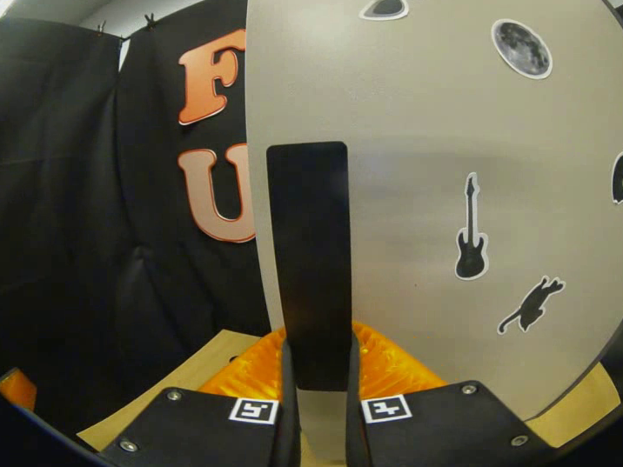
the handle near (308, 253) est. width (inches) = 1.3
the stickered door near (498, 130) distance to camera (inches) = 5.3
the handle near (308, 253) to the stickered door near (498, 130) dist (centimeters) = 13.3
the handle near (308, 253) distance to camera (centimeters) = 12.0
